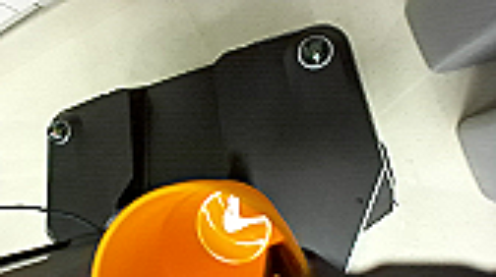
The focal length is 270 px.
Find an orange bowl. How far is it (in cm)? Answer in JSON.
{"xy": [196, 231], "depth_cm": 17.9}
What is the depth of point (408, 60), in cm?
63.4
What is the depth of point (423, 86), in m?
0.62
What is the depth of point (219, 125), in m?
0.49
